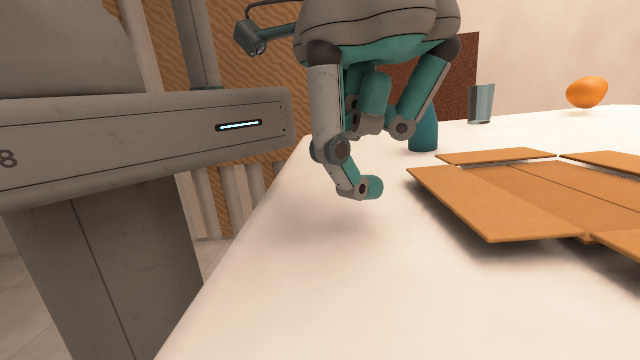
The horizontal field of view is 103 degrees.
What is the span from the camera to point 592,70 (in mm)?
1478

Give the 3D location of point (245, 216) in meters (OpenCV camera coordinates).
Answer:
(-0.509, 0.249, 1.762)

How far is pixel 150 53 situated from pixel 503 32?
1.992 m

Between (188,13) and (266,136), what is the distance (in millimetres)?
266

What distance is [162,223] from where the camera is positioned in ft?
1.062

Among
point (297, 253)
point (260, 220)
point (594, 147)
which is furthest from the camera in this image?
point (594, 147)

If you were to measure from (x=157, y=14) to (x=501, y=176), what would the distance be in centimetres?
180.4

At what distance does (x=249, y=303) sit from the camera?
155 mm

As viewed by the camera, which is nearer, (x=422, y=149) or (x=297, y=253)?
(x=297, y=253)

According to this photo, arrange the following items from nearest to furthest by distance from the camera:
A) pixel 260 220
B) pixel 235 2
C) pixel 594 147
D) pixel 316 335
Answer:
pixel 316 335 < pixel 260 220 < pixel 594 147 < pixel 235 2

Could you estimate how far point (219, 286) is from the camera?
0.173 m

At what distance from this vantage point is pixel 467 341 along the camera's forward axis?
0.118 meters

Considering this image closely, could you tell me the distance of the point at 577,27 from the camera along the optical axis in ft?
4.650

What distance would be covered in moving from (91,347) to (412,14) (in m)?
0.455

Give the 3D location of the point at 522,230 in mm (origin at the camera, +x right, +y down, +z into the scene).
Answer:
(132, 33, 168)

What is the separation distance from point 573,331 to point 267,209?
0.825ft

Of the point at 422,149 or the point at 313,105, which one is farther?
the point at 422,149

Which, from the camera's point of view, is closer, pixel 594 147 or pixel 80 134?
pixel 80 134

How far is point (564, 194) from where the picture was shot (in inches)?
9.00

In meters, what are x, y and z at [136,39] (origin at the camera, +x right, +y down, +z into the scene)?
(-1.062, -0.813, 1.494)

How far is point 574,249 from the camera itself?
172mm

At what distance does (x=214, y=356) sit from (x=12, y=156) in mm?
202

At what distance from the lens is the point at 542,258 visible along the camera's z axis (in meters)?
0.167
